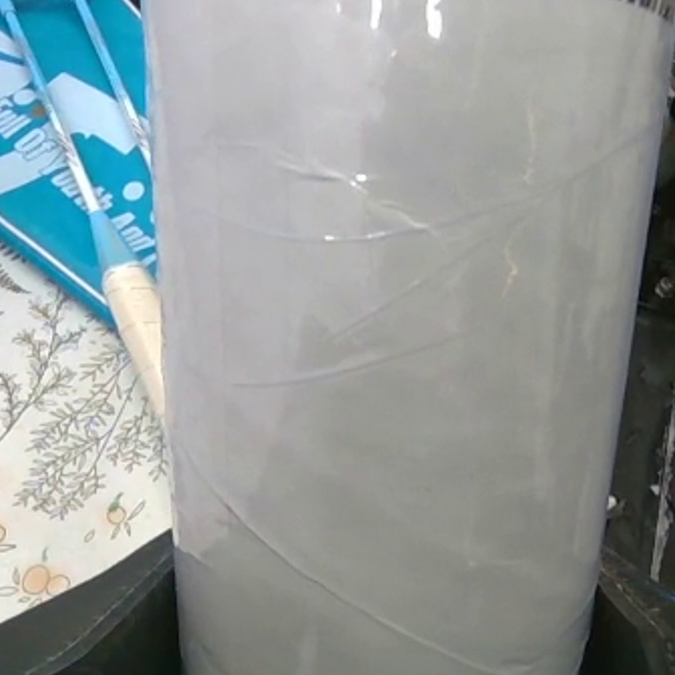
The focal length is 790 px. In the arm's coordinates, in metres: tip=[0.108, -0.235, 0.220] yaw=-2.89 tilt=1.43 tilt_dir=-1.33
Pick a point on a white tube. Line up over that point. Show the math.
White tube: pixel (408, 139)
Spot straight below the gripper: (382, 534)
Error right in the picture ≈ -0.010 m (measured in the arm's xy plane; from this camera angle, the point appears right of the landing spot)
Error up in the picture ≈ -0.005 m (measured in the arm's xy plane; from this camera angle, the point appears above the landing spot)
Picture right, in the arm's axes = (cos(yaw), sin(yaw)) = (cos(-2.89), sin(-2.89)) = (-0.969, -0.249)
Picture up, in the arm's axes = (-sin(yaw), cos(yaw)) = (0.249, -0.969)
Move = error right × picture right + error up × picture up = -0.010 × (-0.969, -0.249) + (-0.005) × (0.249, -0.969) = (0.008, 0.007) m
New position = tip + move = (0.108, -0.235) + (0.008, 0.007) = (0.116, -0.228) m
Distance to move = √(0.008² + 0.007²) = 0.011 m
Lined up to begin with (within 0.02 m)? 0.011 < 0.02, so yes
